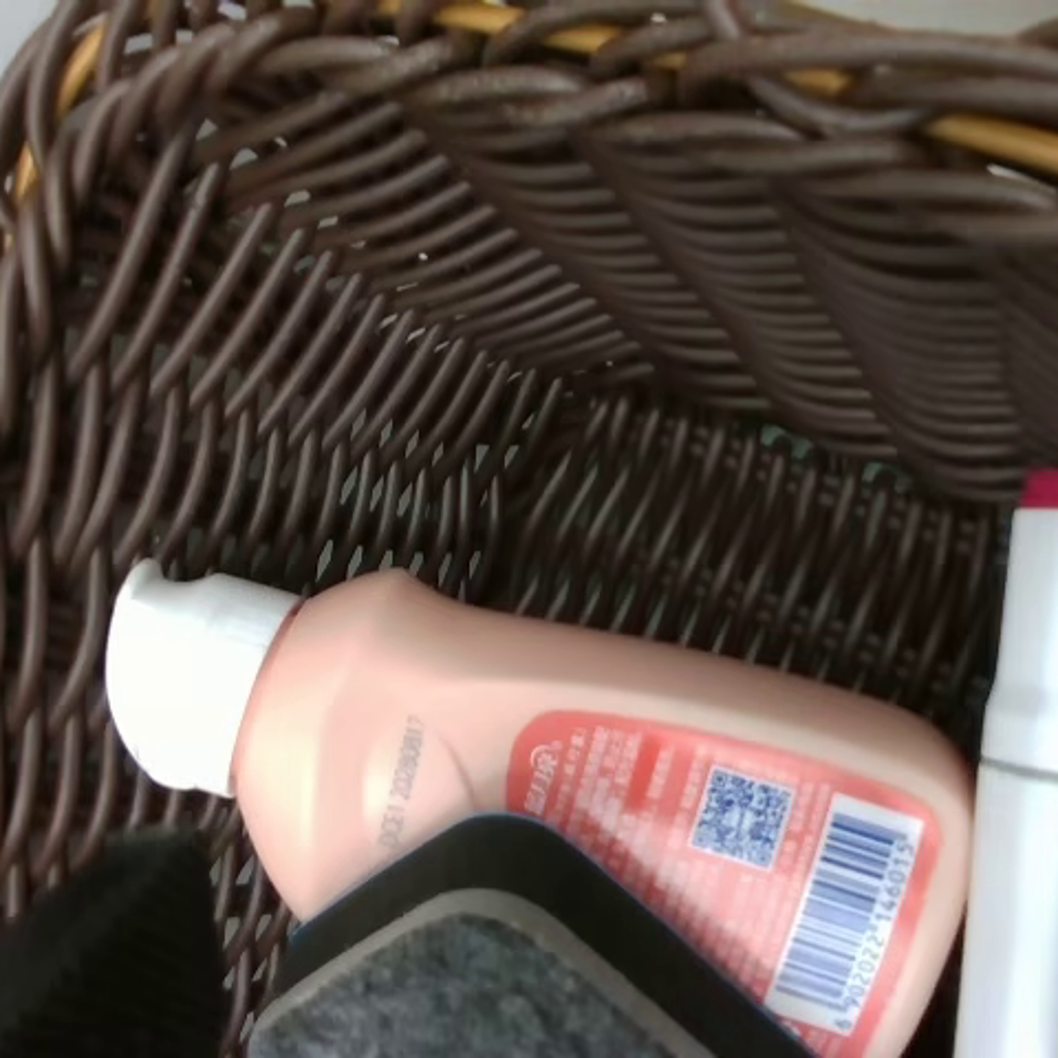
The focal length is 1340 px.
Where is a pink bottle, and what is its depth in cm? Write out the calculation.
Position in the image: (574, 796)
Edge pixels: (107, 680), (964, 906)
Apparent size = sqrt((964 - 107)^2 + (906 - 680)^2) = 886 px
Physical size: about 11.5 cm
Distance from the camera = focal length * physical size / apparent size = 1340 * 11.5 / 886 = 17.4 cm
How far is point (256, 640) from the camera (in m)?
0.175
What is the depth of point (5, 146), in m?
0.155
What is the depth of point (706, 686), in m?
0.175
